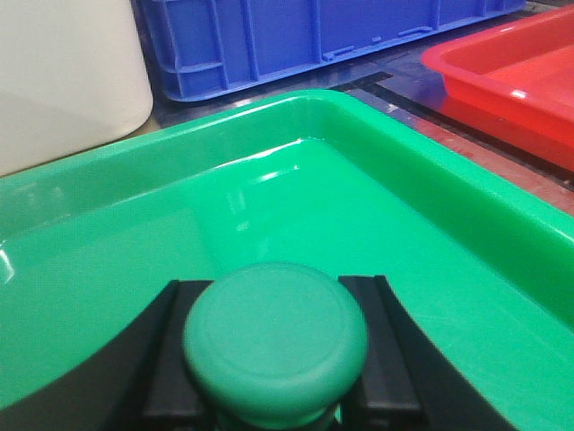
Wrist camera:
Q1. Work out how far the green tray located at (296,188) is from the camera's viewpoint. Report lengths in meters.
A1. about 0.270 meters

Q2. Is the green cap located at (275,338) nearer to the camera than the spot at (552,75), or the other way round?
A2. the green cap located at (275,338)

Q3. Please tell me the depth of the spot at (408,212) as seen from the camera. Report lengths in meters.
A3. about 0.238 meters

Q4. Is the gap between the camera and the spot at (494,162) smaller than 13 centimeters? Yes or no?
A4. no

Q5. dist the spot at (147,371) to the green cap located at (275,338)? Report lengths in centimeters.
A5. about 2.5 centimeters

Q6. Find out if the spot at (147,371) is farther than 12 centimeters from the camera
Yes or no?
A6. no

